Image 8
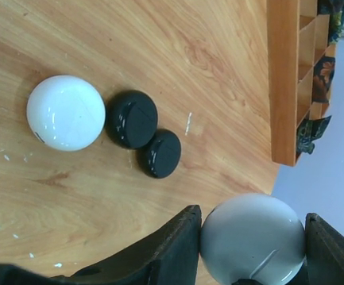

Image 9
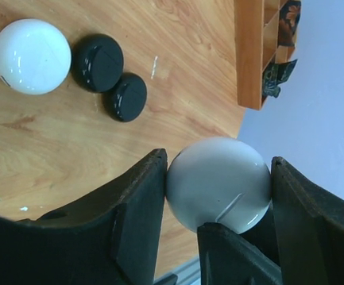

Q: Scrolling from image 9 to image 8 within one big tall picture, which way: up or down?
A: Up
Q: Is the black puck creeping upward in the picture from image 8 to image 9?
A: Yes
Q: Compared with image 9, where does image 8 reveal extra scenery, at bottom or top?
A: Top
